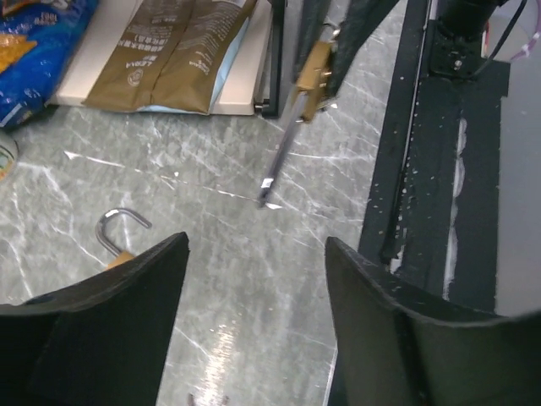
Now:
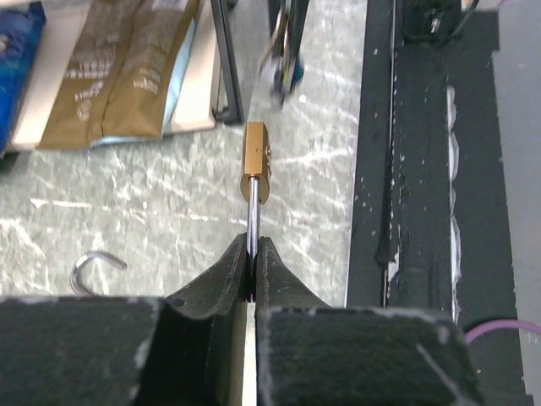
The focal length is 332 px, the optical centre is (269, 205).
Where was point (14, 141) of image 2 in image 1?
[59, 94]
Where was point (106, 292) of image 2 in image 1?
[129, 246]
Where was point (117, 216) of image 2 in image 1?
[147, 179]
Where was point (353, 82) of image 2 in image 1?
[380, 100]
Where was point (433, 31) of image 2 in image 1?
[454, 70]
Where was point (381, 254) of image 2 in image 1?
[386, 250]
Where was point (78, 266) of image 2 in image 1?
[106, 217]
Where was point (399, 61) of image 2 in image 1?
[422, 89]
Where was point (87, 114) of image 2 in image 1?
[137, 81]
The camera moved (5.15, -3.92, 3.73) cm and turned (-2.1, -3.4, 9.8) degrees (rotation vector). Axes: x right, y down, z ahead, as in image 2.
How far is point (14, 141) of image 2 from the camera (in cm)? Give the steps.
In image 1: (59, 94)
Lens distortion: small
Without the rotation = (59, 94) rotated by (2.1, 3.4, -9.8) degrees = (67, 120)
Shift in x = 67 − 14 = 53 px
Pixels from centre = 67 − 269 = -202 px
Depth = (focal length × move right − pixels from centre × move ahead) ÷ shift = (332 × 5.15 − (-202) × 3.73) ÷ 53 = (1709.8 − (-753.46)) ÷ 53 = 2463.26 ÷ 53 = 46.5 cm
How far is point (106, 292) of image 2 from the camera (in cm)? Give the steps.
In image 1: (129, 246)
Lens distortion: small
Without the rotation = (129, 246) rotated by (2.1, 3.4, -9.8) degrees = (160, 254)
Shift in x = 160 − 106 = 54 px
Pixels from centre = 160 − 269 = -109 px
Depth = (focal length × move right − pixels from centre × move ahead) ÷ shift = (332 × 5.15 − (-109) × 3.73) ÷ 54 = (1709.8 − (-406.57)) ÷ 54 = 2116.37 ÷ 54 = 39.2 cm
